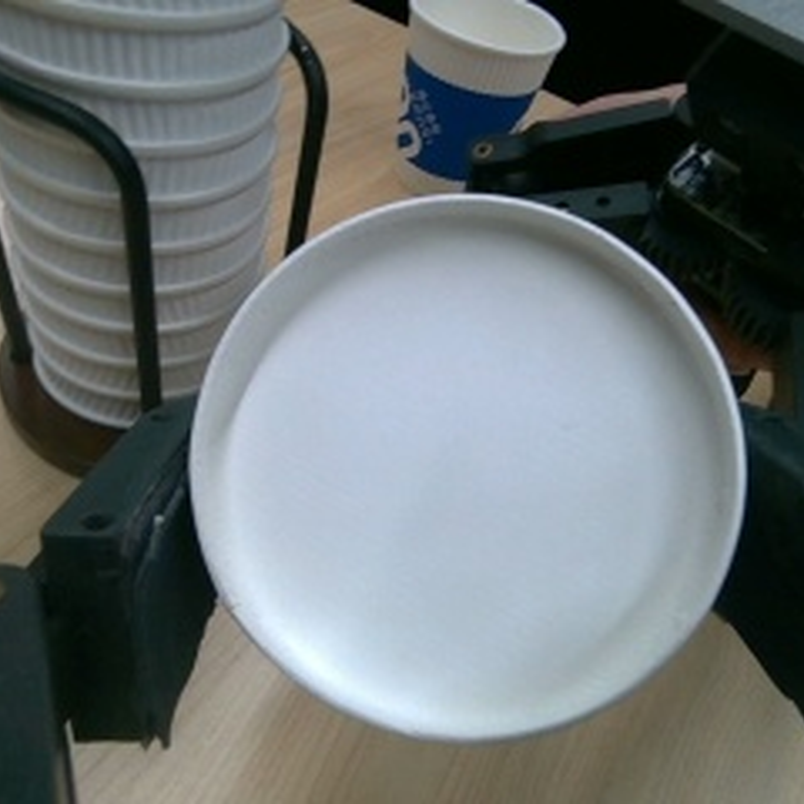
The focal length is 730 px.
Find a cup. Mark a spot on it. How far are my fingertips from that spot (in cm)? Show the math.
Where the fingertips would meet: at (441, 450), depth ≈ 11.4 cm
Cup: at (470, 55), depth ≈ 34.5 cm
Forward = object depth - fingertip depth = 34.5 - 11.4 = 23.1 cm
Right of the fingertips ≈ 3.4 cm
Down from the fingertips ≈ -17.3 cm
Straight-line distance = √(forward² + right² + down²) = √(23.1² + 3.4² + (-17.3)²) = 29.1 cm
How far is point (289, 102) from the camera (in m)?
0.446
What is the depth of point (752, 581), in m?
0.084
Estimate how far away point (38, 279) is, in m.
0.210
